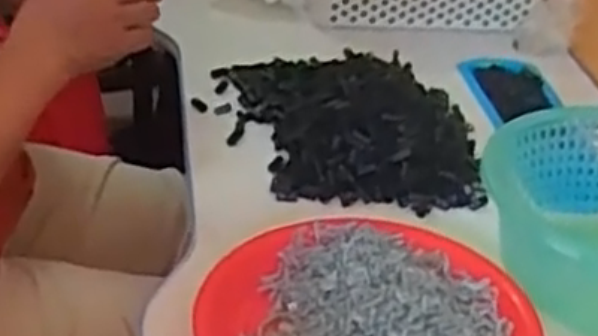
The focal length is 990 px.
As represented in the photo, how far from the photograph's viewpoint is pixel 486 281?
71.1 centimetres

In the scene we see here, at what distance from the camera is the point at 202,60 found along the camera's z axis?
1189mm

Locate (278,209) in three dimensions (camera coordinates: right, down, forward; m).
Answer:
(-0.016, 0.034, 0.812)

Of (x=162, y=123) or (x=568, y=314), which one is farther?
(x=162, y=123)

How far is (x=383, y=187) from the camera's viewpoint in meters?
0.839

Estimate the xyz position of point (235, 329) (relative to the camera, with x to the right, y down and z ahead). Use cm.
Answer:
(-4.3, 10.9, 66.7)

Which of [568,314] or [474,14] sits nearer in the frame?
[568,314]

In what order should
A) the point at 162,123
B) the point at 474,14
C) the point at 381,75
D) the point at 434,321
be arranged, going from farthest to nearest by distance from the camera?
the point at 162,123, the point at 474,14, the point at 381,75, the point at 434,321

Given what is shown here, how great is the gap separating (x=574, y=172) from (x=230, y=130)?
1.050 ft

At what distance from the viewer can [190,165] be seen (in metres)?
0.905

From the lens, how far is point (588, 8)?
1.061 m

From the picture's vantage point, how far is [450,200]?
0.840 metres

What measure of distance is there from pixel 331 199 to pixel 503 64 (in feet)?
1.121

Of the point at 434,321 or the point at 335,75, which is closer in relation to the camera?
the point at 434,321

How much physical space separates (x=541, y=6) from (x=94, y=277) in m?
0.562

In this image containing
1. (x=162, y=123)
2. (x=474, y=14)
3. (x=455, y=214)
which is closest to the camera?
(x=455, y=214)

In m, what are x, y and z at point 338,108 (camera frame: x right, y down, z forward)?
(0.036, -0.054, 0.893)

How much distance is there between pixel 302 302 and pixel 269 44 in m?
0.551

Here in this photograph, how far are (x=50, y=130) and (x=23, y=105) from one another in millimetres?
571

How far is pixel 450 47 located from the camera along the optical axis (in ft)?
3.819

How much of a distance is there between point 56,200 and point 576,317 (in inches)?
22.43

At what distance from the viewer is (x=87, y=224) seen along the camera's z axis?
104.2cm

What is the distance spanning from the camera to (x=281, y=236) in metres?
0.749
